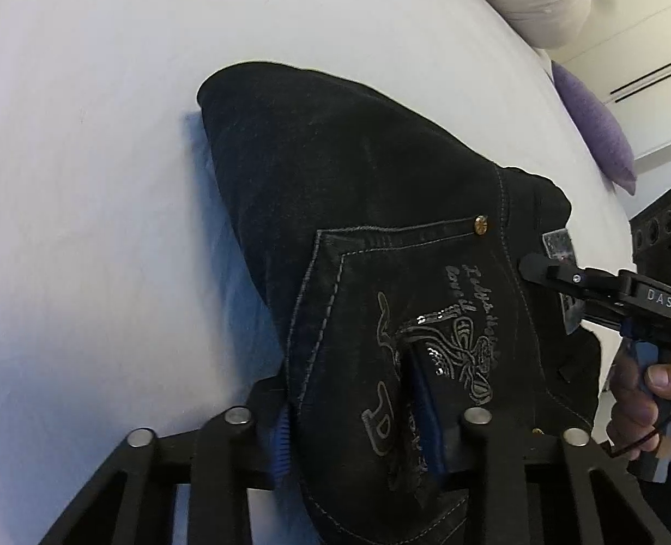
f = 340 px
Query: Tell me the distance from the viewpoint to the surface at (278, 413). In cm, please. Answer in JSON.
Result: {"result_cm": 8.0}
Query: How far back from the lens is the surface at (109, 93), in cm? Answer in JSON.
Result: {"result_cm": 10.5}
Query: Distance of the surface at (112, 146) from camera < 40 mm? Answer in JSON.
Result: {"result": false}
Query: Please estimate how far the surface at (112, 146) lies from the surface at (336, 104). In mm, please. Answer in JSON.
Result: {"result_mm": 90}
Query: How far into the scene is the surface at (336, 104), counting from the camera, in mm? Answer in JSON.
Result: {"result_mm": 115}
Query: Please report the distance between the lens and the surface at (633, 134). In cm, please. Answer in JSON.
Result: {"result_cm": 148.3}
